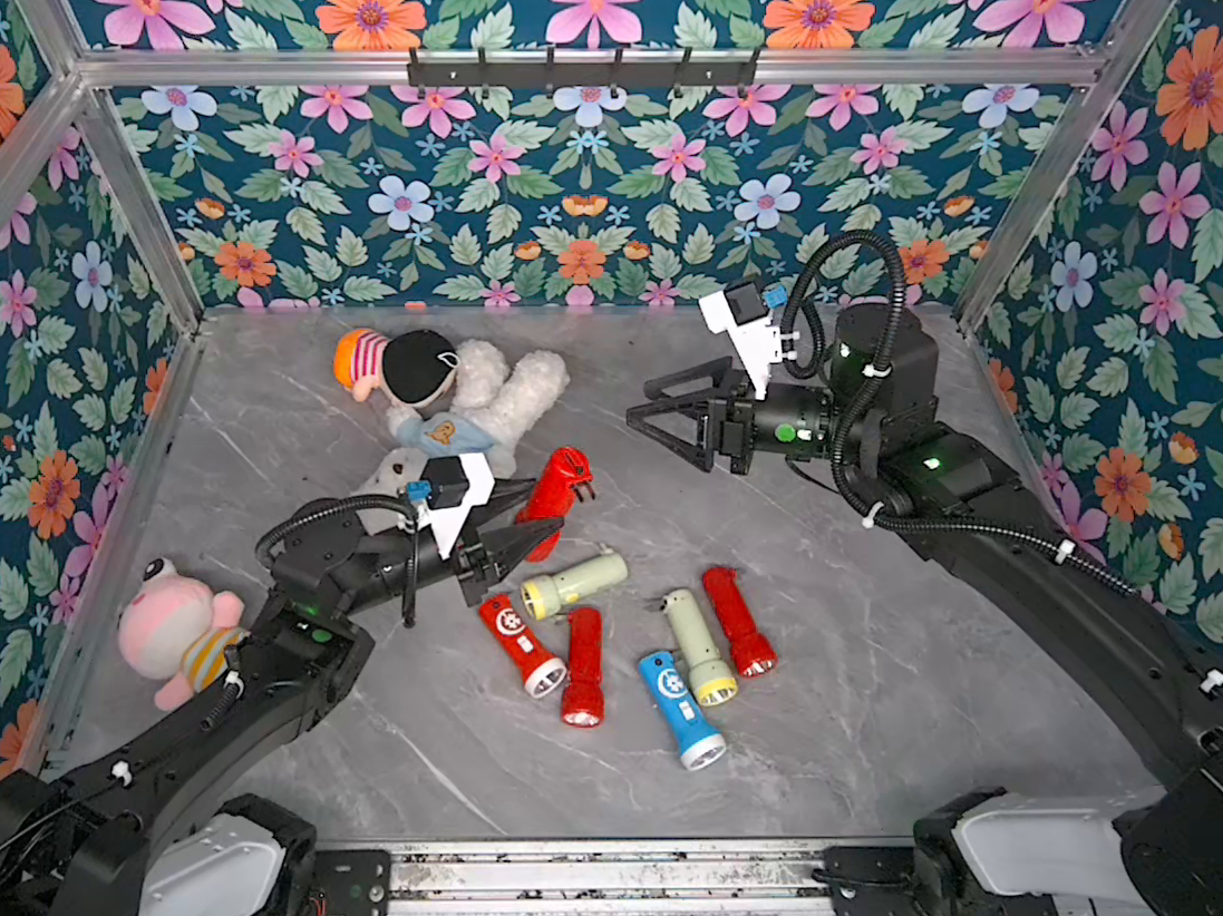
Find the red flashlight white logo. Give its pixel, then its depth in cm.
(543, 675), 84.4 cm
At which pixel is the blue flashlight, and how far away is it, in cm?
(701, 748), 79.6 cm
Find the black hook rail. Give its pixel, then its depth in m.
(478, 75), 0.935 m
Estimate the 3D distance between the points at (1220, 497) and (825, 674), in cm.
43.3
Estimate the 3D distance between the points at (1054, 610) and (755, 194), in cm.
73.5
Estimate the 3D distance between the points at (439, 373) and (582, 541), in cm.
28.3
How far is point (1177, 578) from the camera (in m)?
0.88
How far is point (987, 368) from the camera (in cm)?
121.9
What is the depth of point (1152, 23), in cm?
89.4
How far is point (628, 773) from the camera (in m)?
0.82
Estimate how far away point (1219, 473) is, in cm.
82.9
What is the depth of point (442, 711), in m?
0.86
